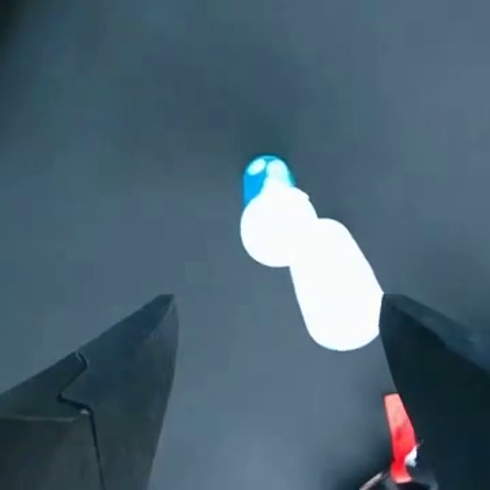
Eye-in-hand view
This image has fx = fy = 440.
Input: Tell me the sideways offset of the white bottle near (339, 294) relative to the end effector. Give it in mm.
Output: 23 mm to the right.
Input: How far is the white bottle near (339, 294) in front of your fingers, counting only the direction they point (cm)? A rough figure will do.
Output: About 5 cm along the axis.
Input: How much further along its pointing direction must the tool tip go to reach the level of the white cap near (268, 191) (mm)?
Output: Estimated 80 mm.
